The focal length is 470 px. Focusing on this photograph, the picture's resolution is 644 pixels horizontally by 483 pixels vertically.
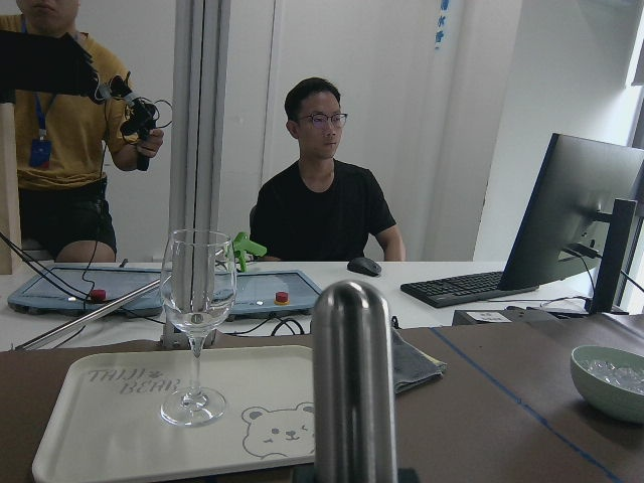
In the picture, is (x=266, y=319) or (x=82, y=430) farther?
(x=266, y=319)

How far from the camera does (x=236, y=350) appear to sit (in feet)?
2.082

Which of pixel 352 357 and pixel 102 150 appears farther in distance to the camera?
pixel 102 150

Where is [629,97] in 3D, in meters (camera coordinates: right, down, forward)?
(1.613, -0.774, 2.447)

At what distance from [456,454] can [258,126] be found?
2.248 m

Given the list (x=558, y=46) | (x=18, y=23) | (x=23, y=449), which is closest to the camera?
(x=23, y=449)

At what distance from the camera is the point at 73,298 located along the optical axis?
3.134 feet

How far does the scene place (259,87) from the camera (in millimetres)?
2460

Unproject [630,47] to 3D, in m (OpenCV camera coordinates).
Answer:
(1.558, -0.995, 2.352)

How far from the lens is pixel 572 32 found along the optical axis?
2.206m

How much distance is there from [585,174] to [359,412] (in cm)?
101.2

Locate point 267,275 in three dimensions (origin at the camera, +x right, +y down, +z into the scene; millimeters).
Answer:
(-144, 81, 1218)

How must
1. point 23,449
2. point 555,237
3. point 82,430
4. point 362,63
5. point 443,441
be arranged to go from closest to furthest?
point 23,449, point 82,430, point 443,441, point 555,237, point 362,63

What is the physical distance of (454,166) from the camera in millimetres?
2463

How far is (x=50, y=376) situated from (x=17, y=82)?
0.775 m

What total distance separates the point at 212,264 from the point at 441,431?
315mm

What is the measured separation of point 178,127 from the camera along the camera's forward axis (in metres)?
0.567

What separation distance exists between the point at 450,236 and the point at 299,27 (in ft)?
4.469

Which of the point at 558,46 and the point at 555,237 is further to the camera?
the point at 558,46

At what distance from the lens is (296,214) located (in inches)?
62.15

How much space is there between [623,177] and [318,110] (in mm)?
873

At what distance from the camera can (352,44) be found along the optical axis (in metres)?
2.562

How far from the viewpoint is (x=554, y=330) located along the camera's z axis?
860 mm
